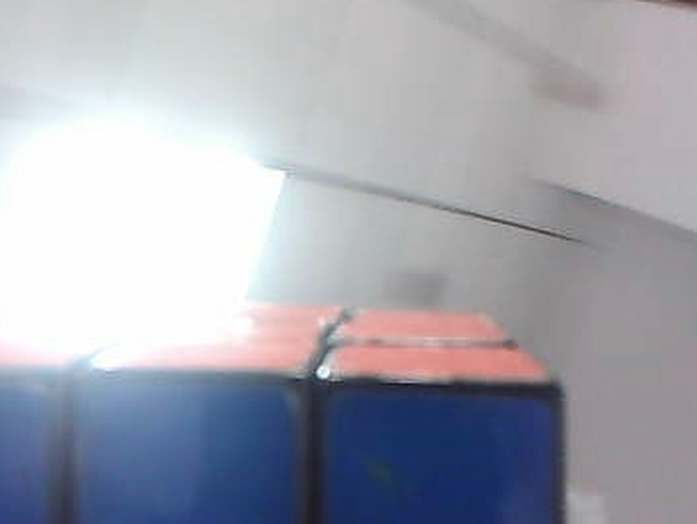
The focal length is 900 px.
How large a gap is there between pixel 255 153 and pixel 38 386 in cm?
208.2

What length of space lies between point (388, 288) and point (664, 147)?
3.765 feet

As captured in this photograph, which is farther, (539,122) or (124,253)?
(539,122)

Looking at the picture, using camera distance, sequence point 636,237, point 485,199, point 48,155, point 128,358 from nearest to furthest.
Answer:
1. point 128,358
2. point 48,155
3. point 485,199
4. point 636,237

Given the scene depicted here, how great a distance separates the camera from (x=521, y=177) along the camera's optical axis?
3085 mm

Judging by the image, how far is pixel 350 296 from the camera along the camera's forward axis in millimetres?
2596

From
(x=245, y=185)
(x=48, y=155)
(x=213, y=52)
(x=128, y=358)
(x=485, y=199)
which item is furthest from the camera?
(x=485, y=199)

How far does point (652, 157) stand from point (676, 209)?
0.198 metres

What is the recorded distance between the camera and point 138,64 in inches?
70.76

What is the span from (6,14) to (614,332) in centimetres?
259.7

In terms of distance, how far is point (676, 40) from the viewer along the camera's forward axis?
122.94 inches

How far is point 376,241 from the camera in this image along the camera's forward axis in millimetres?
2604

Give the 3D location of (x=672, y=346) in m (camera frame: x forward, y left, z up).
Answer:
(3.346, -1.169, -0.301)

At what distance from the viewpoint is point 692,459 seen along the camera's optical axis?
10.786ft

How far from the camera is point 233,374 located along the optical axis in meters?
0.071

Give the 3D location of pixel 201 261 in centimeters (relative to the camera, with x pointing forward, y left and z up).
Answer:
(212.0, 34.6, 0.2)

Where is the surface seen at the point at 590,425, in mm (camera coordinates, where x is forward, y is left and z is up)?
(3511, -914, -615)

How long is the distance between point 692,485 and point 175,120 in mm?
2346

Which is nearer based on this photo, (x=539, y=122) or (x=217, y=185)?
(x=217, y=185)

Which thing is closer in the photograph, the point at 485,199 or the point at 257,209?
the point at 257,209

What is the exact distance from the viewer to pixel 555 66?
9.856 feet

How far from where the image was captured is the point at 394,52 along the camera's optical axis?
2.378m

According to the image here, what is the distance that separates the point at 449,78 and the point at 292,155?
637 millimetres
